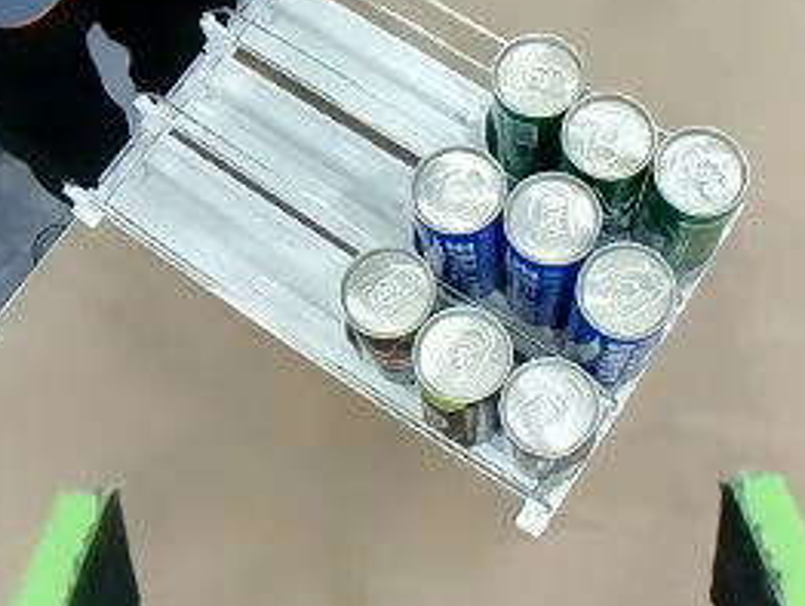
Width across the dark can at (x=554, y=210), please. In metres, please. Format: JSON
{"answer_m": 0.041}

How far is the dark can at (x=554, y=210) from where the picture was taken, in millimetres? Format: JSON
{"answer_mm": 573}

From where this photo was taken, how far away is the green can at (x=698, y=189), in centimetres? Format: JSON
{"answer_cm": 57.4}

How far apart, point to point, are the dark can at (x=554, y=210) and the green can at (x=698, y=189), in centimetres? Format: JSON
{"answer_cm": 7.8}

